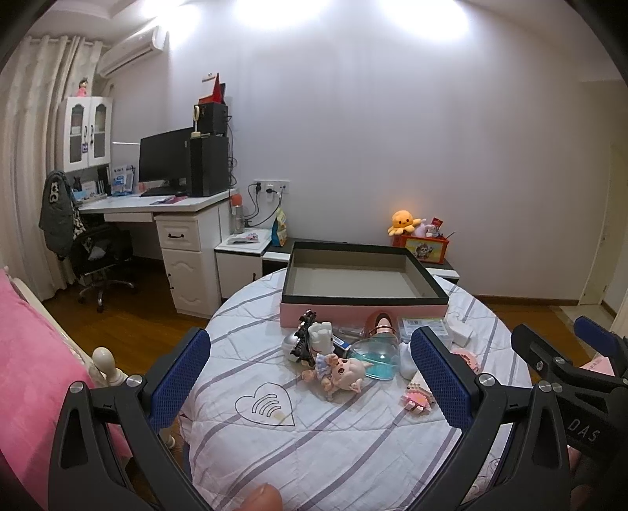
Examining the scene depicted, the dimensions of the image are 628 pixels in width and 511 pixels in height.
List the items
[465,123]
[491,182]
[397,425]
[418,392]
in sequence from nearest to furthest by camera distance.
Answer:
[397,425] → [418,392] → [465,123] → [491,182]

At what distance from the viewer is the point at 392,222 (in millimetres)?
1550

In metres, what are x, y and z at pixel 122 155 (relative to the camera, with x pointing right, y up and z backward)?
(-1.749, 0.972, -1.623)

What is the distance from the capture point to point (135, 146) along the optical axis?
62.27 inches

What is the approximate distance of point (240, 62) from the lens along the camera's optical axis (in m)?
1.235

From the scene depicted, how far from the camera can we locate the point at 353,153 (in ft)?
4.645

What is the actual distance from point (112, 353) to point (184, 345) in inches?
60.40

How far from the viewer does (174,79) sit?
130.8cm

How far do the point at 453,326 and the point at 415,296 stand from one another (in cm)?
12.2

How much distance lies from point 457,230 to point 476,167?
0.480 metres

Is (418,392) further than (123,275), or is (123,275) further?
(123,275)

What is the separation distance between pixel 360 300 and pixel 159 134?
1.813 meters

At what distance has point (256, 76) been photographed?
127.2 centimetres

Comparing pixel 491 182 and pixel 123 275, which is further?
pixel 123 275

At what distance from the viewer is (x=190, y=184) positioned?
4.189 feet

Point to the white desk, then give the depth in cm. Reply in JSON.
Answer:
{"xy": [157, 209], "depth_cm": 114.6}

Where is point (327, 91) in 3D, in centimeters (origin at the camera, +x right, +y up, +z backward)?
(12.3, 106.3, -127.5)

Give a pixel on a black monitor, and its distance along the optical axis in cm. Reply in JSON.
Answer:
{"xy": [163, 157], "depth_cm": 141.0}

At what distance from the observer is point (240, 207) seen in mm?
1542
